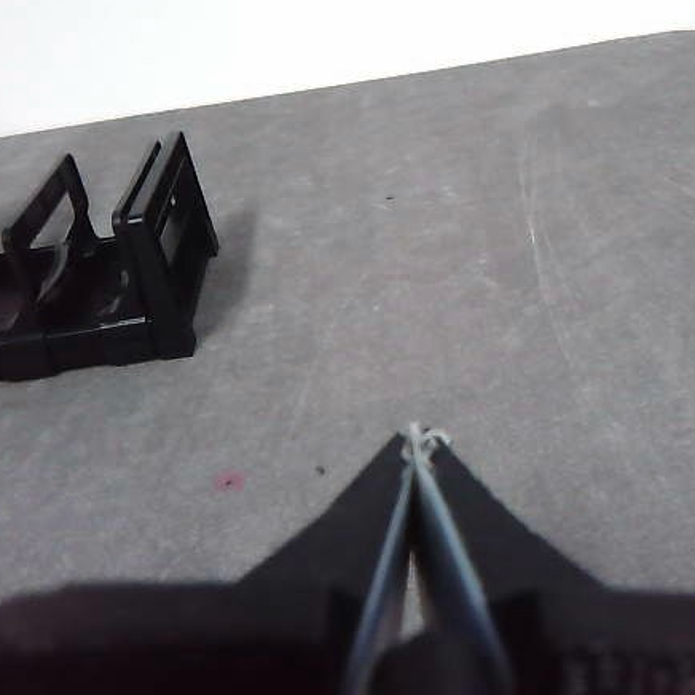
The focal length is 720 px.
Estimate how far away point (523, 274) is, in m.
0.394
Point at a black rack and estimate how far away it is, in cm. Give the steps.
Location: (29, 311)
Edge pixels: (40, 187), (66, 368)
Span in the image = sqrt((66 - 40)^2 + (368 - 187)^2) = 183 px
True span ≈ 9.5 cm
Depth = focal length * true span / span in the image = 720 * 9.5 / 183 = 37.4 cm
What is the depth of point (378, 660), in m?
0.087
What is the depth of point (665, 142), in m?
0.515
